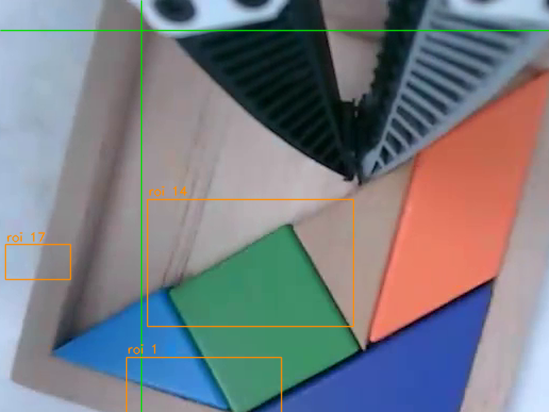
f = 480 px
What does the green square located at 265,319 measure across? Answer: The green square located at 265,319 is roughly 3.6cm across.
